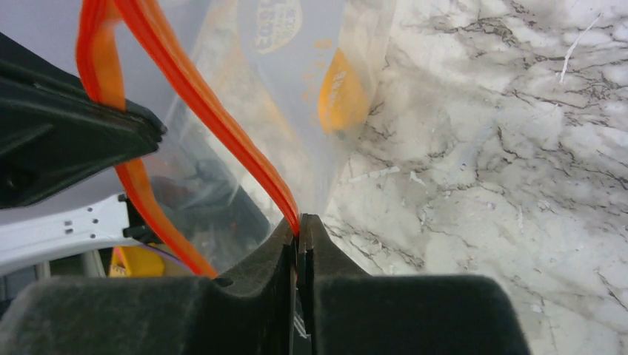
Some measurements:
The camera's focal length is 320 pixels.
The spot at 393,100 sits 30.1cm from the camera.
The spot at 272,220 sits 44.6cm from the camera.
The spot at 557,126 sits 21.2cm from the camera.
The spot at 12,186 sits 13.6cm from the camera.
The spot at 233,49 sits 49.5cm from the camera.
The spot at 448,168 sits 26.6cm from the camera.
